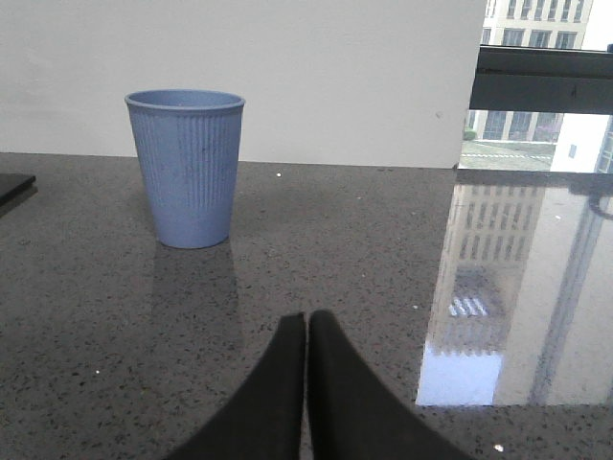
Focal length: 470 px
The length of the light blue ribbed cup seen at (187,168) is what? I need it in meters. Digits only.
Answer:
0.124
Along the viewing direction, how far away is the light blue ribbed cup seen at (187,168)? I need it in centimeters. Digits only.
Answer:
31.5
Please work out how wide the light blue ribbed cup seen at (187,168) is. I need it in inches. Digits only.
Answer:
2.6
